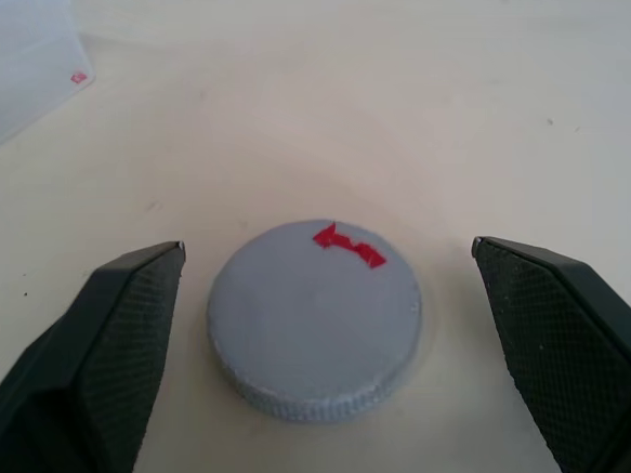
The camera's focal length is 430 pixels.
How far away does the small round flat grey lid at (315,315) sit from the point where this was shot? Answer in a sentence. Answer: The z-distance from the camera to the small round flat grey lid at (315,315) is 0.089 m.
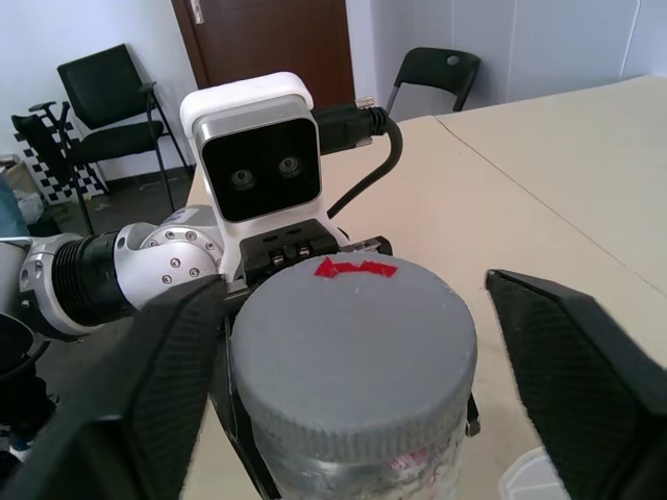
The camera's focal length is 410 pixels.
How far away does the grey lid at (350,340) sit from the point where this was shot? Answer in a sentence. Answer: The z-distance from the camera to the grey lid at (350,340) is 0.081 m.
